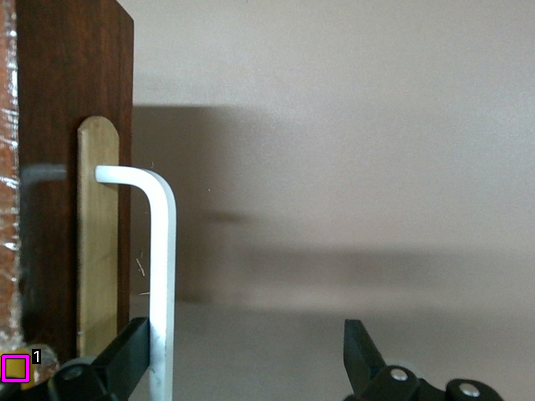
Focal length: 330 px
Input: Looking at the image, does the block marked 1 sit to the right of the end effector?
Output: Nope.
